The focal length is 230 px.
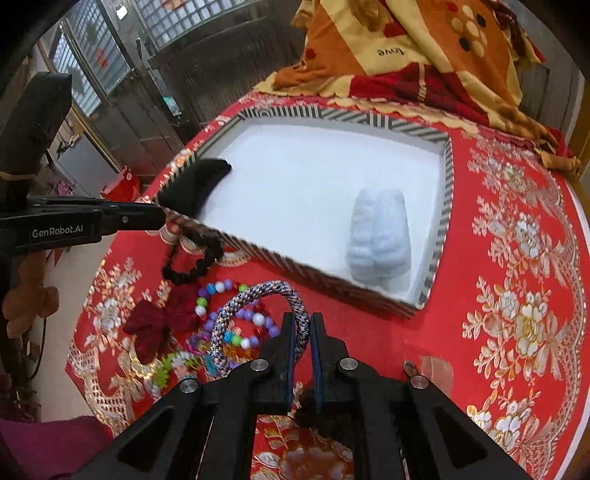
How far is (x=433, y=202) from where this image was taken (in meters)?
0.20

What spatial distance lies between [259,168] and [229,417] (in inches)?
11.19

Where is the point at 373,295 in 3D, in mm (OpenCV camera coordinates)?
(51, 23, 147)

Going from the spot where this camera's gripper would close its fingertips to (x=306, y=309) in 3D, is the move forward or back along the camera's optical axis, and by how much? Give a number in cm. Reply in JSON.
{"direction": "forward", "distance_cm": 5.4}

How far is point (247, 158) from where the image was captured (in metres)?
0.30

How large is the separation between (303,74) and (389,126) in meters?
0.31

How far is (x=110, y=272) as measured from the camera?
0.26m

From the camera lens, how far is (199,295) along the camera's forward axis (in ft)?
0.66

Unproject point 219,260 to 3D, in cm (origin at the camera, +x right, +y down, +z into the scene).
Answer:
(-8.1, -0.2, 22.6)

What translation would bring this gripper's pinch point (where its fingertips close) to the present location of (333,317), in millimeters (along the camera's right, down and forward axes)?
(28, 8, 47)

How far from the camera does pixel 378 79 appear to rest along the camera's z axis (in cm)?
30.6

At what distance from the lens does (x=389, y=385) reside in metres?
0.07

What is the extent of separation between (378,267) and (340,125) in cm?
23.1

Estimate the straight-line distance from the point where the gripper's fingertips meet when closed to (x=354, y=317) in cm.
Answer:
6.3

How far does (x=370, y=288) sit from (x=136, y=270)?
28.9cm

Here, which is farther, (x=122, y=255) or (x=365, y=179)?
(x=122, y=255)

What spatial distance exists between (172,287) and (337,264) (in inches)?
6.59

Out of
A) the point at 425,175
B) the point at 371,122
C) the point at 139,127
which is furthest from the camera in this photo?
the point at 139,127

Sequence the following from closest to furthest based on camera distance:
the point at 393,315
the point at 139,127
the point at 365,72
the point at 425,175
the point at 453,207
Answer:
the point at 393,315 < the point at 453,207 < the point at 425,175 < the point at 365,72 < the point at 139,127

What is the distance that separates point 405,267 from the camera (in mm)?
148

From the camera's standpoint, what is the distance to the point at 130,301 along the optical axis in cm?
23.2

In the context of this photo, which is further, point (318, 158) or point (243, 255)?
point (318, 158)

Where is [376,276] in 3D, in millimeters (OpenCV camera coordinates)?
(59, 11, 162)

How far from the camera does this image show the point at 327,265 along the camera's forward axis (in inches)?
7.69

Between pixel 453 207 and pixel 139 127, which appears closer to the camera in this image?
pixel 453 207

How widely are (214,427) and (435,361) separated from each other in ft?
0.40

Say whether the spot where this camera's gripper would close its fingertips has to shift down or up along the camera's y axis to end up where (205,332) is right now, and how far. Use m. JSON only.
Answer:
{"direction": "down", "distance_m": 0.025}
